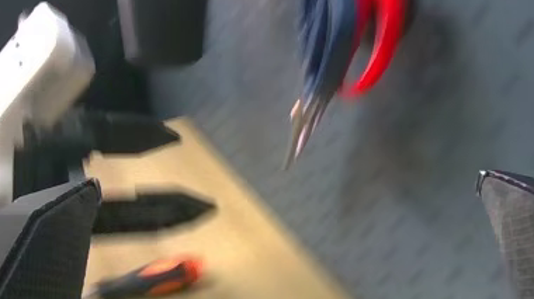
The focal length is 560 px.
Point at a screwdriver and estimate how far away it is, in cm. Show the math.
Location: (170, 274)
Endpoints: (89, 295), (201, 267)
Apparent span = sqrt((201 - 89)**2 + (295 - 267)**2) = 115 px
True span ~ 9.0 cm
Distance from the camera = focal length * true span / apparent span = 560 * 9.0 / 115 = 43.8 cm
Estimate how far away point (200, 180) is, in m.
0.57
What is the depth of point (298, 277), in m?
0.45
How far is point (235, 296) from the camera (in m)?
0.44
